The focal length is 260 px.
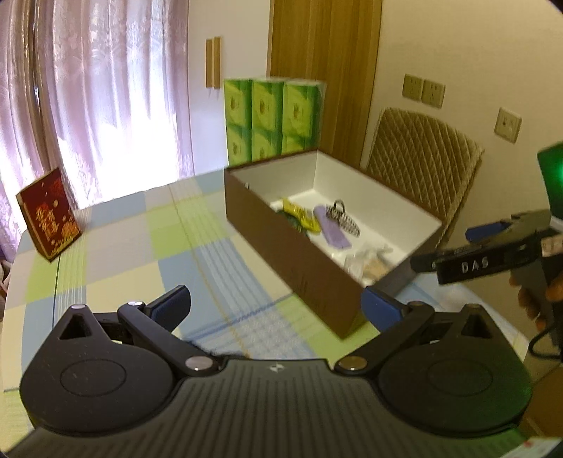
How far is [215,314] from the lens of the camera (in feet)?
1.107

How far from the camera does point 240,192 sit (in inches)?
16.33

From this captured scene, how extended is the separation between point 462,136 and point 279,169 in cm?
57.6

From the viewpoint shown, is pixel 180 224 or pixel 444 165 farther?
pixel 444 165

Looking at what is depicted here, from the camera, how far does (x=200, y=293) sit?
0.364 m

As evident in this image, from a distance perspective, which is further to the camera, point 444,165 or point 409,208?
point 444,165

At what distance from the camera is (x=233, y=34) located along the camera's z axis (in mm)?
638

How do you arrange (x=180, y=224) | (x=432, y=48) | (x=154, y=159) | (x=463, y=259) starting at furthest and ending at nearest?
(x=154, y=159), (x=432, y=48), (x=180, y=224), (x=463, y=259)

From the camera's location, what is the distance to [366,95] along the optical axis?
0.842 meters

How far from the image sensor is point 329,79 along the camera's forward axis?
0.716 metres

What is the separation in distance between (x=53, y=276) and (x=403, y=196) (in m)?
0.650

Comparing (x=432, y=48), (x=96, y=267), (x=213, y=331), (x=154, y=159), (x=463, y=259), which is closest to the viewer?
(x=463, y=259)

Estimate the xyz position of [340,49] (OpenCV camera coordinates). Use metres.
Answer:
(0.200, -0.550, 0.671)

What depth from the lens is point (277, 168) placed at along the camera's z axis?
1.698 feet

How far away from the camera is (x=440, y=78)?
24.53 inches

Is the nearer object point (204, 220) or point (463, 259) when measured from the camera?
point (463, 259)

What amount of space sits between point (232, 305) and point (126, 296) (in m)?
0.166

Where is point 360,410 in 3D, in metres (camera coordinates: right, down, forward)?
(0.018, 0.040, 0.044)

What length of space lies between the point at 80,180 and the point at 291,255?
3.908 ft

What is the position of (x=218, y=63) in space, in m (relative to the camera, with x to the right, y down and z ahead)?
(-0.195, -0.544, 0.749)

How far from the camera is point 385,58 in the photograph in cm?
74.4

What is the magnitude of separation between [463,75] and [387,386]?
0.896 metres

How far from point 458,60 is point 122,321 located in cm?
94.6
